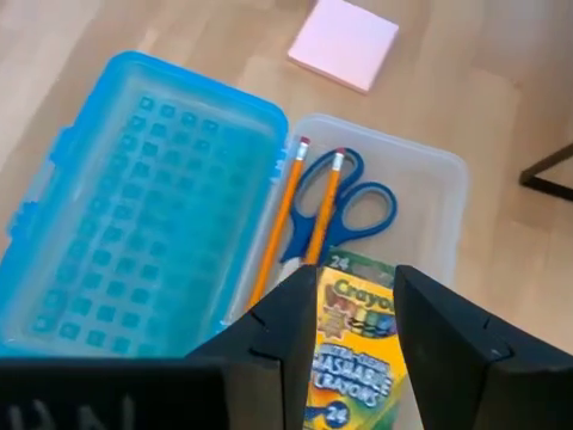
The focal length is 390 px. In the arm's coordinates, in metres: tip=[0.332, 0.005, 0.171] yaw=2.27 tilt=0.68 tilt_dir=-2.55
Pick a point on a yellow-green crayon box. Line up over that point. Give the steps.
Yellow-green crayon box: pixel (353, 348)
Where the gripper would land: (313, 325)
Offset right in the picture ≈ 0.023 m
Offset up in the picture ≈ -0.016 m
Picture right, in the arm's axes = (cos(yaw), sin(yaw)) = (cos(2.27), sin(2.27)) = (-0.644, 0.765)
Picture up, in the arm's axes = (-sin(yaw), cos(yaw)) = (-0.765, -0.644)
Move = offset right × picture right + offset up × picture up = 0.023 × (-0.644, 0.765) + (-0.016) × (-0.765, -0.644) = (-0.003, 0.028) m
Target = tip + move = (0.332, 0.005) + (-0.003, 0.028) = (0.329, 0.033) m
Length of the move = √((-0.003)² + 0.028²) = 0.028 m
Lined up before moving (within 0.02 m)? 0.028 ≥ 0.02, so no
